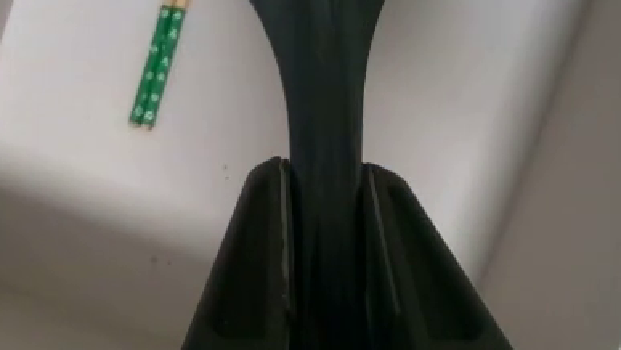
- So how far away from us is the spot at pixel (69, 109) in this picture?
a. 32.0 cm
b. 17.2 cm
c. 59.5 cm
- a. 32.0 cm
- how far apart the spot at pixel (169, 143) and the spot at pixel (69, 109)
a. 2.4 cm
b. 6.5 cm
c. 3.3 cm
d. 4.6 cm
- b. 6.5 cm
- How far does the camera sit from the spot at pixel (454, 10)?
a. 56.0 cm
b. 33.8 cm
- b. 33.8 cm
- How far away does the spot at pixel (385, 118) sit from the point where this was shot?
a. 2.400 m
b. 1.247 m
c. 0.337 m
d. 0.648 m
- c. 0.337 m
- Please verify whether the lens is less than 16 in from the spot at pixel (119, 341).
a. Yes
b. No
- a. Yes
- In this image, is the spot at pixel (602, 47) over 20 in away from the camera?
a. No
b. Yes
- a. No
